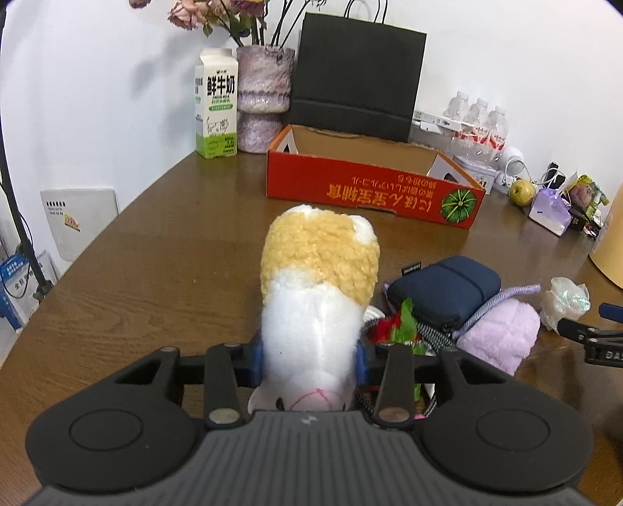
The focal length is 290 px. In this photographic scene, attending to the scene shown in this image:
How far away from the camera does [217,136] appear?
530mm

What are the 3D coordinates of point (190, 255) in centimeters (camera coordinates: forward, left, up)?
(28.6, 12.5, 0.5)

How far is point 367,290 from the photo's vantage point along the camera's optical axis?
12.9 centimetres

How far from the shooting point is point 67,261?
0.930 m

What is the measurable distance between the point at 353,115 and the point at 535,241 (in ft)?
1.465

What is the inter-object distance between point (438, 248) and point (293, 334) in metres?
0.301

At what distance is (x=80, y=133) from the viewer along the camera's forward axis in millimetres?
640

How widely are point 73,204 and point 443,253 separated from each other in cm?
112.5

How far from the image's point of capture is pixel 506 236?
1.385 feet

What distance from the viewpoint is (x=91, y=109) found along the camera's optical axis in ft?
1.970

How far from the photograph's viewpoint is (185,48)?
1.757ft

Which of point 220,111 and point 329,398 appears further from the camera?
point 220,111

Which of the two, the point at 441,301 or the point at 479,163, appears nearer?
the point at 441,301

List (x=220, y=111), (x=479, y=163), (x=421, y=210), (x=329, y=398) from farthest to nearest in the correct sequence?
(x=479, y=163)
(x=220, y=111)
(x=421, y=210)
(x=329, y=398)

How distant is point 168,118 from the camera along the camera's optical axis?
645mm

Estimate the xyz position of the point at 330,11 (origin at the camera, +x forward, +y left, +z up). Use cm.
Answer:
(48.7, -4.8, 57.4)

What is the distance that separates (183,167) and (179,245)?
0.275 m

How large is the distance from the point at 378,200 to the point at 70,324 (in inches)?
15.77

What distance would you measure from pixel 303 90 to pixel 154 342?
0.532 metres

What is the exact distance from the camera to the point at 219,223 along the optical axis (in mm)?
343

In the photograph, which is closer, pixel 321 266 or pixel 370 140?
pixel 321 266

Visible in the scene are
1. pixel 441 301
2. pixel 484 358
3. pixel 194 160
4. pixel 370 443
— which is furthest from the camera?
pixel 194 160

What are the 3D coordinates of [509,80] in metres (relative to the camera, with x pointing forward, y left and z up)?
(0.532, -0.543, 0.485)
